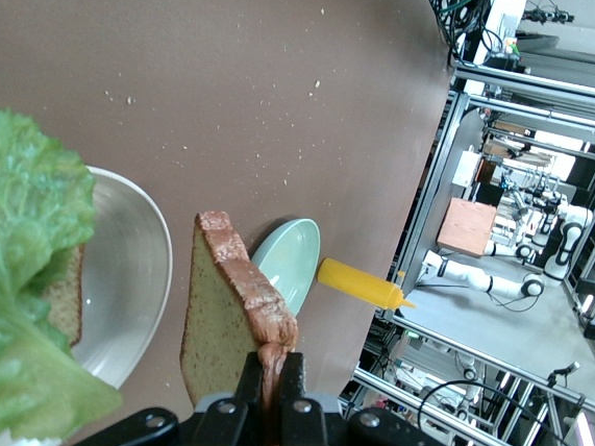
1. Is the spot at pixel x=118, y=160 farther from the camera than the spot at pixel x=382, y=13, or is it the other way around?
Looks like the spot at pixel x=382, y=13.
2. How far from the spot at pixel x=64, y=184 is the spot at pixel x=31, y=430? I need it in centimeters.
~10.6cm
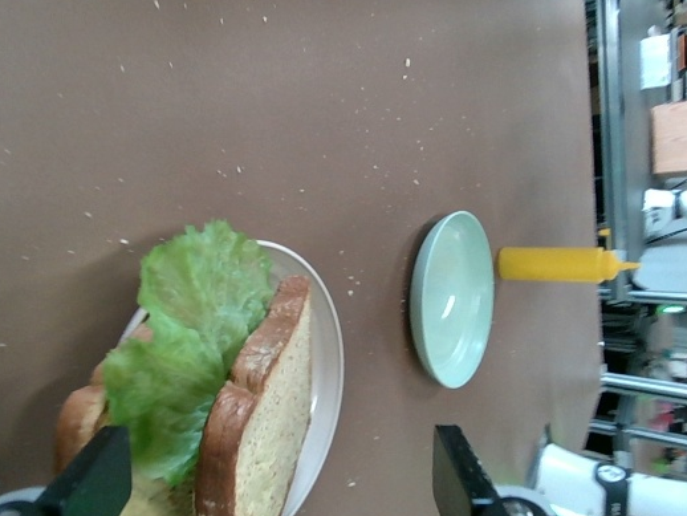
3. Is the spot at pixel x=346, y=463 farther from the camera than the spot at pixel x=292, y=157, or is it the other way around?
Looks like the spot at pixel x=346, y=463.
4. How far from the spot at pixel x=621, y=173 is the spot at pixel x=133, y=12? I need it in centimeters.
~208.1cm
